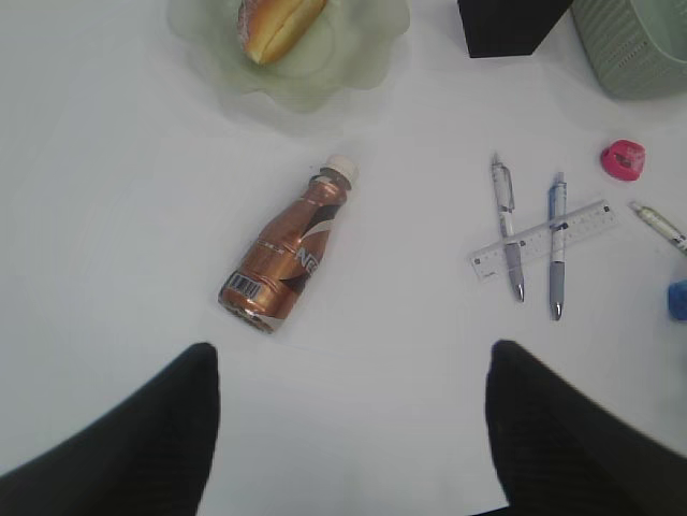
> From the wrist camera view, how far is the bread seen at (273, 26) from the fingertips in inches? Digits only.
16.7
